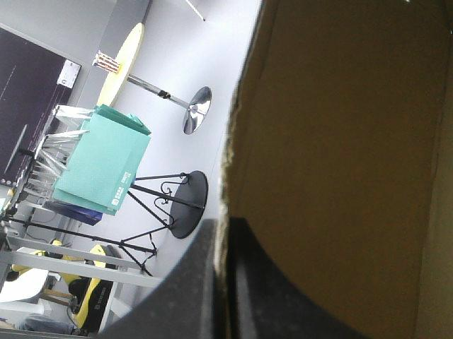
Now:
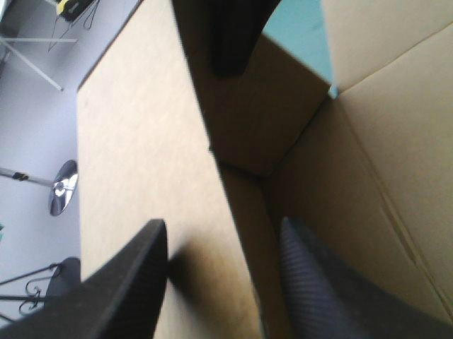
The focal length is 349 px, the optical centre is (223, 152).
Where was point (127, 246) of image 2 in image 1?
on the gripper
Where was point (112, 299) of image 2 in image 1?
on the gripper
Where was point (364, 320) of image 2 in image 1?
on the gripper
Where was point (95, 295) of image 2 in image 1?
on the gripper
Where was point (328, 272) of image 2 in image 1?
on the gripper
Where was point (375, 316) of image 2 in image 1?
on the gripper
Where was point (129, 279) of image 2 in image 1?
on the gripper
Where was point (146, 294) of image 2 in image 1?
on the gripper
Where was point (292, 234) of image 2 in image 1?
on the gripper
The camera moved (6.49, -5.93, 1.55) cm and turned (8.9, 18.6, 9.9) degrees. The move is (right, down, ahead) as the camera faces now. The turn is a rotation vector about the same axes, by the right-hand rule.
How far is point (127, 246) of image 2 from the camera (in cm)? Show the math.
Match in image 1: it moves with the camera, so can't triangulate
Estimated depth ≈ 9.5 cm
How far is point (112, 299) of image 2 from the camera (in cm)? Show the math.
Match in image 1: it moves with the camera, so can't triangulate
Estimated depth ≈ 7.1 cm
